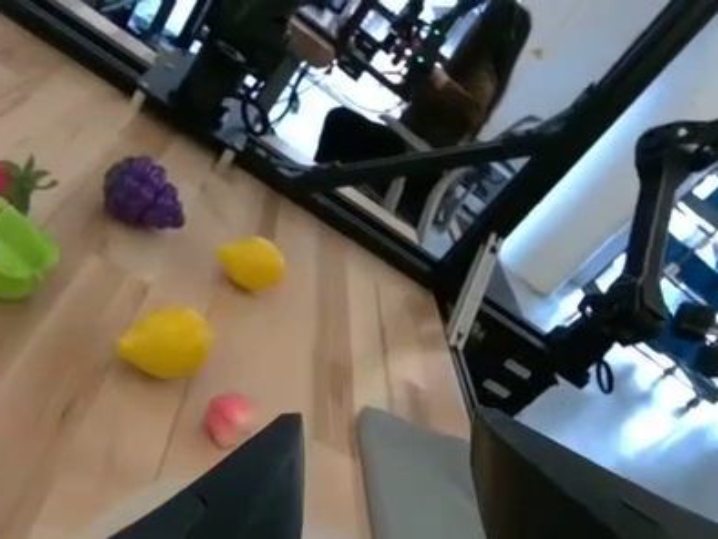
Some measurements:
### After rotating the photo 90 degrees clockwise, is the lemon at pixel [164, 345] lower or higher than the red strawberry at pixel [6, 179]?
Lower.

### If the lemon and the red strawberry at pixel [6, 179] were swept rightward together in the camera's view, which of the red strawberry at pixel [6, 179] or the lemon would be at the back, liable to be bumped from behind?
The red strawberry.

